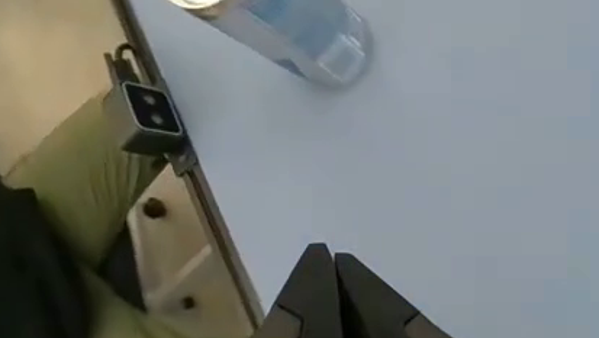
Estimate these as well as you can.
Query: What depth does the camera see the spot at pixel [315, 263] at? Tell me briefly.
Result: It's 9.3 centimetres away.
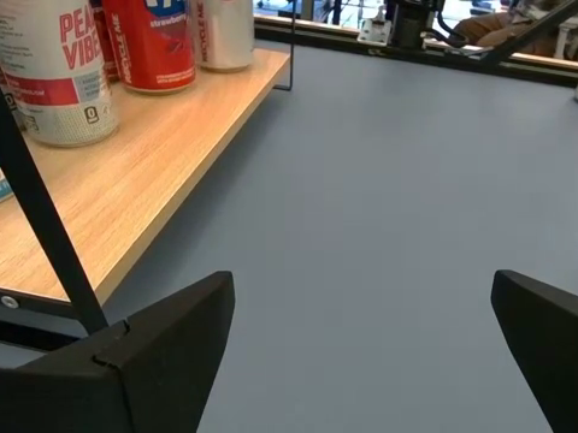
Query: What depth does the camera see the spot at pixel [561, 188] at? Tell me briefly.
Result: It's 36.7 centimetres away.
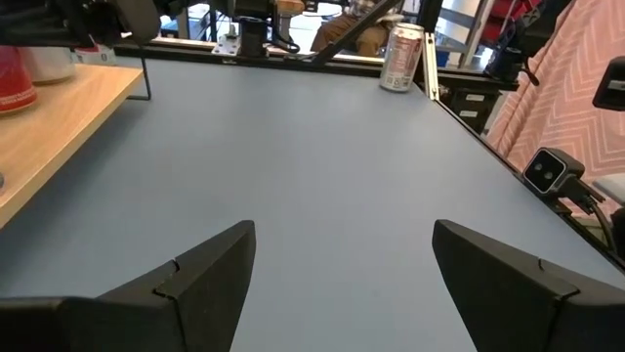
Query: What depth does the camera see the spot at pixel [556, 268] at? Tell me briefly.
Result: It's 6.9 centimetres away.
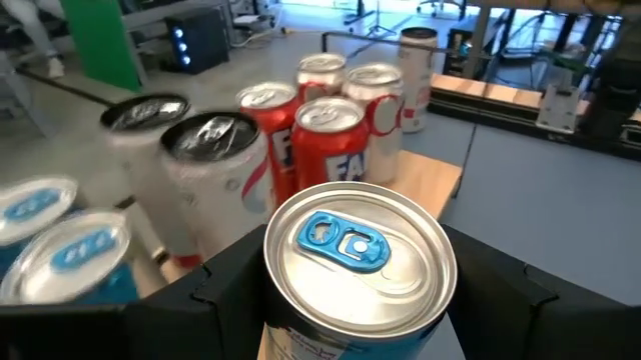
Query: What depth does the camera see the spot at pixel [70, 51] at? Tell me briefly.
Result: It's 388.8 centimetres away.
